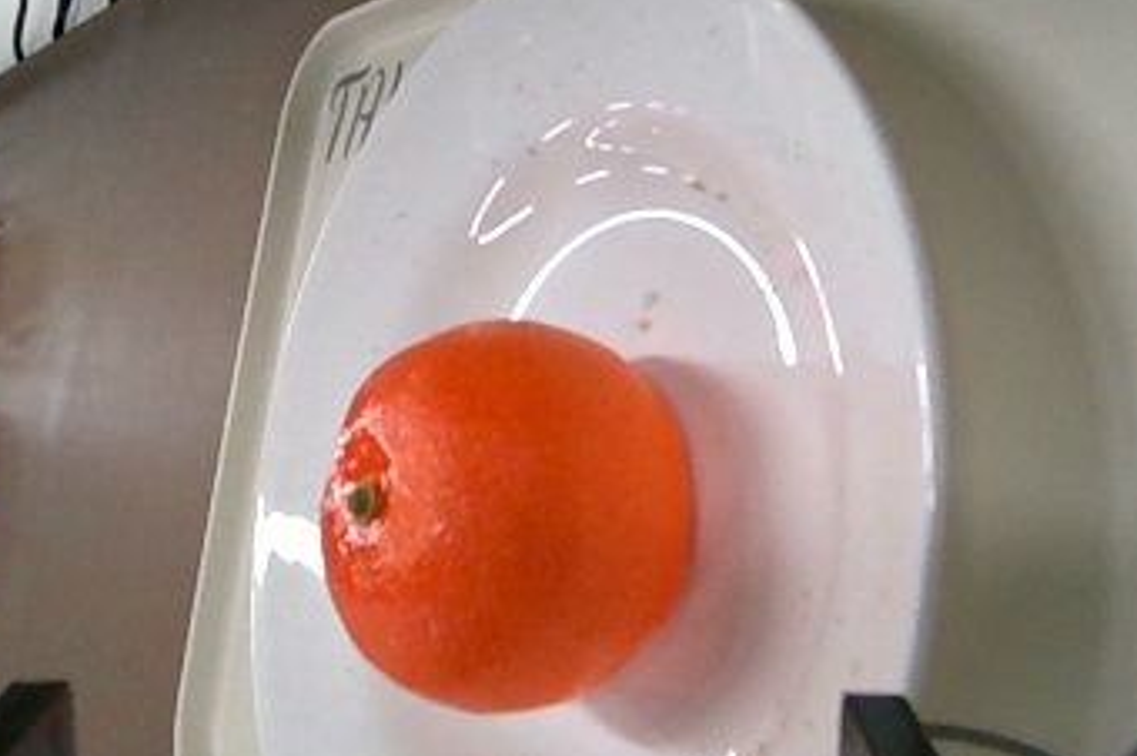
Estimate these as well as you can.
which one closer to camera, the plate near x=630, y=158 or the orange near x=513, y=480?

the orange

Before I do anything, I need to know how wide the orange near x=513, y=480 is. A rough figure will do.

70 mm

